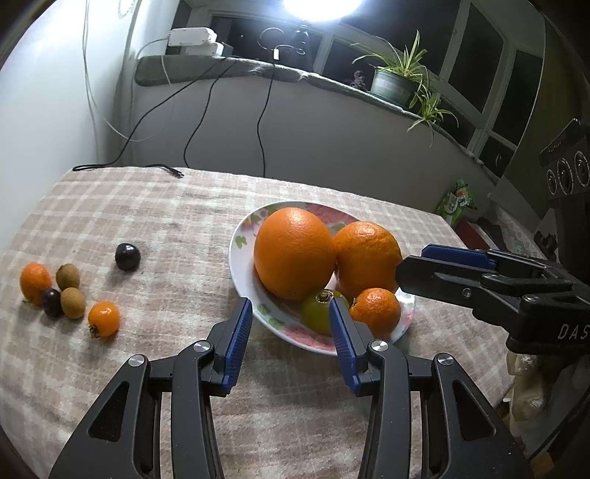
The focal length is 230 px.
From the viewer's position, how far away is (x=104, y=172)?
10.06 inches

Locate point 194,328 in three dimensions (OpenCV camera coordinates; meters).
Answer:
(-0.071, 0.061, 0.149)

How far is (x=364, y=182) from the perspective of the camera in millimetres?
693

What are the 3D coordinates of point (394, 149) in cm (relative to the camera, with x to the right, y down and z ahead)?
(32.7, -30.4, 61.8)

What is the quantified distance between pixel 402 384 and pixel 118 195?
0.33 meters

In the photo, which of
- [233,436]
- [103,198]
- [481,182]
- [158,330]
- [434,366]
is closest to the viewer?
[434,366]

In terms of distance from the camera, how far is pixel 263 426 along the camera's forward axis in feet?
0.36

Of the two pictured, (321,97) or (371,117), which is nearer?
(321,97)

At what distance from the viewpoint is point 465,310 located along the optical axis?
237 millimetres

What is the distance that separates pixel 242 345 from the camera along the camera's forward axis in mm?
92

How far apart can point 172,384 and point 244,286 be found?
4.06 inches

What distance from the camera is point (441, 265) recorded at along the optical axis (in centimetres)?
8.9

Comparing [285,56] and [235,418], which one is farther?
[285,56]

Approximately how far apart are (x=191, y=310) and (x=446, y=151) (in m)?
0.90

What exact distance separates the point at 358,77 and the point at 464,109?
40.20 inches

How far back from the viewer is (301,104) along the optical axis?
0.49 metres

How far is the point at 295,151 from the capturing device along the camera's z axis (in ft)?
1.93

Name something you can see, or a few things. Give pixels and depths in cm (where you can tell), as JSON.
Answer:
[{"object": "tablecloth", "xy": [166, 220], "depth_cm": 22.3}, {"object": "very bright lamp", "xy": [319, 3]}, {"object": "windows", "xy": [475, 55]}]
